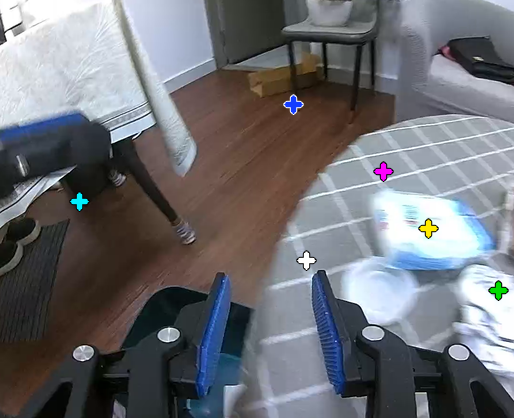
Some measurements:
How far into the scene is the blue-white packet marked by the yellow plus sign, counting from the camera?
14.7 centimetres
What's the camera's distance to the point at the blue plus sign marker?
149.4 centimetres
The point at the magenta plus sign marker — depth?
22.6 centimetres
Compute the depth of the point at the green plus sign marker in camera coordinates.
10.2 centimetres
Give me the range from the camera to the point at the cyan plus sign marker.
110.7 centimetres
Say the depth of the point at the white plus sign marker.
17.7 centimetres
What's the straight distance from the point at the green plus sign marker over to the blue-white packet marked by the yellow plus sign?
5.7 centimetres
